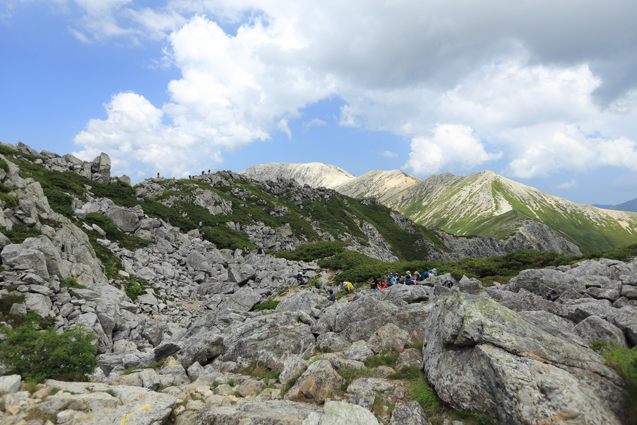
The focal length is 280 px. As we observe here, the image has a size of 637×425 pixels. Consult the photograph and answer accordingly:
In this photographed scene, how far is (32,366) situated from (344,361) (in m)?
10.4

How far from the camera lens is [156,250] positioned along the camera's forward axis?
35.0 meters

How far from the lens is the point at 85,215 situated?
111 ft

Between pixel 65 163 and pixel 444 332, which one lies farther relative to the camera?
pixel 65 163

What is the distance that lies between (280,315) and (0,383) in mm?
11344

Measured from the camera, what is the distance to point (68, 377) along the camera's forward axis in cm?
955

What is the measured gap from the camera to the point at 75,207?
3345 cm

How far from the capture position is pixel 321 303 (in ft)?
71.6

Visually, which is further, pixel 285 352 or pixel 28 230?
pixel 28 230

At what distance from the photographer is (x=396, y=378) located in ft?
30.4

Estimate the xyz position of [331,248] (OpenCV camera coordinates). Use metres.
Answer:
(2.26, 6.24, 47.59)

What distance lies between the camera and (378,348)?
11.4 meters

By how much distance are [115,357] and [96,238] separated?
2197 centimetres

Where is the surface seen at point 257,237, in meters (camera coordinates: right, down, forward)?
(-14.45, 5.95, 65.07)

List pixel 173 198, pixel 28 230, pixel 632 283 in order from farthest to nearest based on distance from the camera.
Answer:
1. pixel 173 198
2. pixel 28 230
3. pixel 632 283

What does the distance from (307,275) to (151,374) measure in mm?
24727

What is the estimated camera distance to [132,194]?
55.1 m

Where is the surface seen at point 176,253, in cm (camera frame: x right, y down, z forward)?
(-1875, 546, 3633)

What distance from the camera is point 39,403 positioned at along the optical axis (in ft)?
23.6

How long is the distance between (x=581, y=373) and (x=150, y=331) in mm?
23001

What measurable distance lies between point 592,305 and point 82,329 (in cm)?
2215

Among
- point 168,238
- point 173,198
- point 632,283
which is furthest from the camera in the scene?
point 173,198

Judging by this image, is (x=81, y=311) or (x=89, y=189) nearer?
(x=81, y=311)
